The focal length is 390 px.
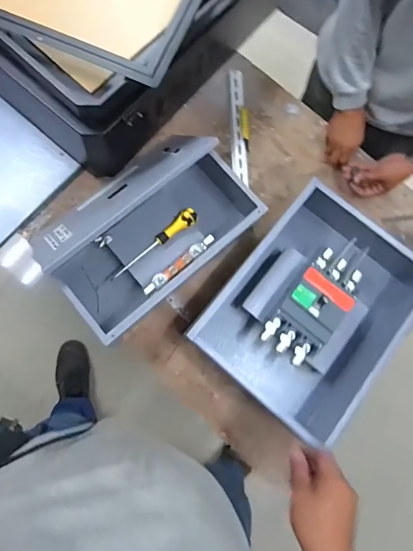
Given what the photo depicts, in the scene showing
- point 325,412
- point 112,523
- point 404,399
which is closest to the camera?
point 112,523

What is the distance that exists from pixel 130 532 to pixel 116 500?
0.112ft

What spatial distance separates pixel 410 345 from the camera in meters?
2.188

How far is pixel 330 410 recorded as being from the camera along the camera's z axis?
33.92 inches

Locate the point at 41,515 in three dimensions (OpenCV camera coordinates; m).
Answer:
(-0.127, 0.180, 0.314)

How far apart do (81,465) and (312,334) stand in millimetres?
482

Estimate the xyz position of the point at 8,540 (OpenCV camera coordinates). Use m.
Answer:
(-0.137, 0.179, 0.282)

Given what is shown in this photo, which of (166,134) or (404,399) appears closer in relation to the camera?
(166,134)

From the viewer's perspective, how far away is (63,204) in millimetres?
833

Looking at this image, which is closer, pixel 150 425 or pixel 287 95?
pixel 287 95

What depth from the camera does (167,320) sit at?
0.838 metres

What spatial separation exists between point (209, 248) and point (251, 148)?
31.6cm

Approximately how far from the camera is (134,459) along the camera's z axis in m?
0.433

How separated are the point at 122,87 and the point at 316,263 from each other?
49.2 centimetres

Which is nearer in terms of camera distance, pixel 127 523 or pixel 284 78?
pixel 127 523

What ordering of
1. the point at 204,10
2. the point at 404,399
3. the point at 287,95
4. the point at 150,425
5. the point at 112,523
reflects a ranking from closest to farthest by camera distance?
the point at 112,523 → the point at 204,10 → the point at 287,95 → the point at 150,425 → the point at 404,399

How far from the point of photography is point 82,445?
1.446 feet

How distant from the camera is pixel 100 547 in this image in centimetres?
31.1

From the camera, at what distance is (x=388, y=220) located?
94.8cm

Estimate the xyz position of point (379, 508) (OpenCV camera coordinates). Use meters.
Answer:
(0.826, 1.112, 2.184)

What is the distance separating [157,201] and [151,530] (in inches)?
23.23

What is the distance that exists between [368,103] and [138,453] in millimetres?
799

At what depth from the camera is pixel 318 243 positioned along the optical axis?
0.910 meters
